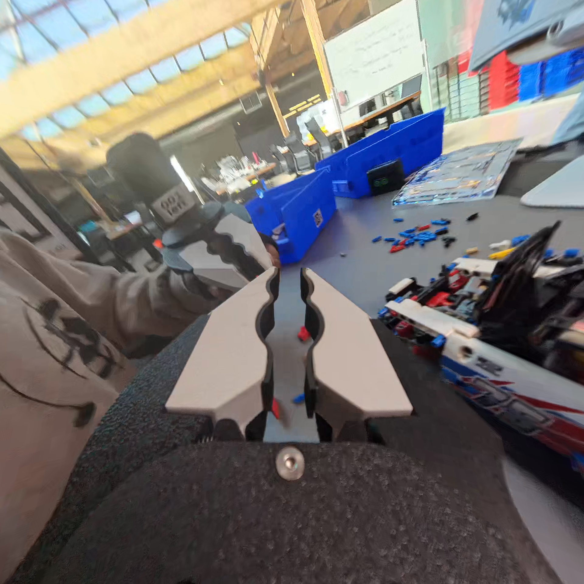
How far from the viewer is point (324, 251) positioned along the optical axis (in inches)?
17.69

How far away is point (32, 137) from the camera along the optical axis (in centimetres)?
479.2

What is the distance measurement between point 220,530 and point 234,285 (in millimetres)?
150

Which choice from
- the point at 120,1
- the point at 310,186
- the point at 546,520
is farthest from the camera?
the point at 120,1

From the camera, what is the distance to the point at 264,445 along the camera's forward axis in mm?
52

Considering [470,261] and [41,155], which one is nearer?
[470,261]

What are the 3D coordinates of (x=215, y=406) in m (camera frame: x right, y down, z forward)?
(-0.020, 0.030, 0.064)

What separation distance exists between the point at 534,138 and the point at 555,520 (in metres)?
3.44

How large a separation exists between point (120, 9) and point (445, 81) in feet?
18.90

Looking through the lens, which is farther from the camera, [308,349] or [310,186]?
[310,186]

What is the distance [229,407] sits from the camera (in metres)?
0.06

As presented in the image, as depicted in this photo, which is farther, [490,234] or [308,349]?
[490,234]

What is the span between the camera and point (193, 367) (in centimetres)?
7.4

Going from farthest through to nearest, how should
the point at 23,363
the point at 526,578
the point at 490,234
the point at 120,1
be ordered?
the point at 120,1, the point at 490,234, the point at 23,363, the point at 526,578

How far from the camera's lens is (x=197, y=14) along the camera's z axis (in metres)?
3.81

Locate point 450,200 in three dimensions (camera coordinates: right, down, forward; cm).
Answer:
(25.9, -15.0, 40.1)

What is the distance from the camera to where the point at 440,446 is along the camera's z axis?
0.184 ft

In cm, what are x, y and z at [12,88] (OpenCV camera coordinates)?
(-424.9, -309.7, 372.6)

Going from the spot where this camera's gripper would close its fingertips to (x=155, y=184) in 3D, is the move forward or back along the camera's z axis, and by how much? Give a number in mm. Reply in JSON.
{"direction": "forward", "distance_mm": 80}

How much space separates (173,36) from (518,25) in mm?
5589

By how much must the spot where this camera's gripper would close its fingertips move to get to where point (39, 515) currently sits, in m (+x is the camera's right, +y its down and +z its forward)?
(-0.184, 0.177, 0.026)

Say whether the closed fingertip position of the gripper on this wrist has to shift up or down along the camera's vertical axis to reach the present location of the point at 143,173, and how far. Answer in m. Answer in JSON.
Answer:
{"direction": "up", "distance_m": 0.092}

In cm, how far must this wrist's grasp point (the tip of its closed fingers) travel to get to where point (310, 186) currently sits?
39.3

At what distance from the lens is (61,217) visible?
2.096 ft

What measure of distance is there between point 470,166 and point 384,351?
520 millimetres

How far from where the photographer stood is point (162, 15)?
3.75 metres

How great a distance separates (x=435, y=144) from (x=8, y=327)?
0.86 metres
